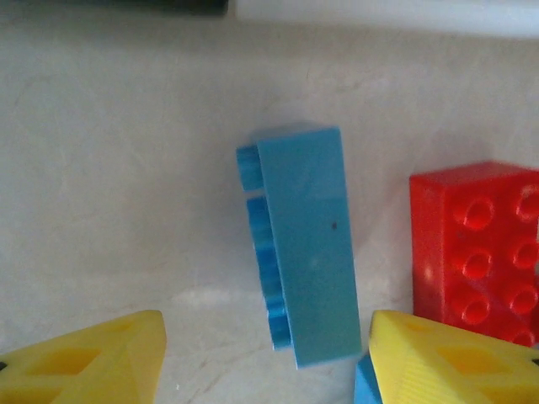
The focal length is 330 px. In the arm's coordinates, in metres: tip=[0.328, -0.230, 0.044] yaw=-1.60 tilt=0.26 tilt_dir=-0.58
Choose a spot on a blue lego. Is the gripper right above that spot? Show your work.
Blue lego: pixel (307, 253)
Spot straight below the gripper: (267, 326)
Error right in the image ≈ 0.009 m
Error up in the image ≈ 0.024 m
Image right, in the arm's axes = (cos(yaw), sin(yaw)) = (cos(-1.60), sin(-1.60)) = (-0.029, -1.000)
Image up, in the arm's axes = (-sin(yaw), cos(yaw)) = (1.000, -0.029)
Move = error right × image right + error up × image up = 0.009 × (-0.029, -1.000) + 0.024 × (1.000, -0.029) = (0.024, -0.010) m
Goal = tip + move = (0.328, -0.230) + (0.024, -0.010) = (0.352, -0.240) m
Distance to move = √(0.024² + (-0.010)²) = 0.026 m
Lined up (within 0.02 m)? 0.026 ≥ 0.02, so no
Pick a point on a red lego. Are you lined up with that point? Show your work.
Red lego: pixel (480, 247)
Spot straight below the gripper: (267, 326)
Error right in the image ≈ 0.064 m
Error up in the image ≈ 0.019 m
Image right, in the arm's axes = (cos(yaw), sin(yaw)) = (cos(-1.60), sin(-1.60)) = (-0.029, -1.000)
Image up, in the arm's axes = (-sin(yaw), cos(yaw)) = (1.000, -0.029)
Move = error right × image right + error up × image up = 0.064 × (-0.029, -1.000) + 0.019 × (1.000, -0.029) = (0.017, -0.065) m
Goal = tip + move = (0.328, -0.230) + (0.017, -0.065) = (0.345, -0.295) m
Distance to move = √(0.017² + (-0.065)²) = 0.067 m
Lined up (within 0.02 m)? 0.067 ≥ 0.02, so no
